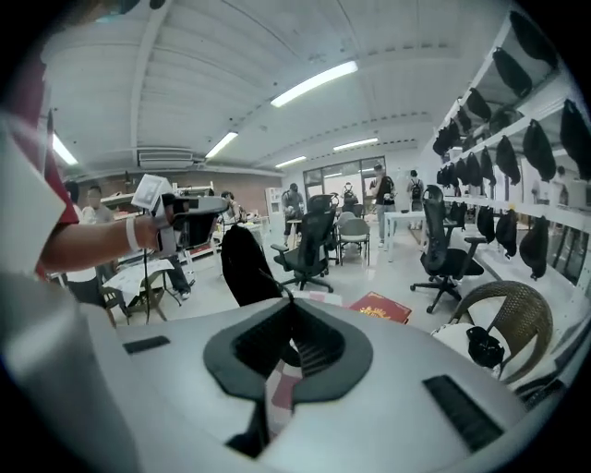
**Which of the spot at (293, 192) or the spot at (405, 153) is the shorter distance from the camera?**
The spot at (293, 192)

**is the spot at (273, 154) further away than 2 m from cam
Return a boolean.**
True

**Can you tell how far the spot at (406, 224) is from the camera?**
3.84 m

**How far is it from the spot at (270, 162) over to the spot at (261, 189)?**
1.15 m

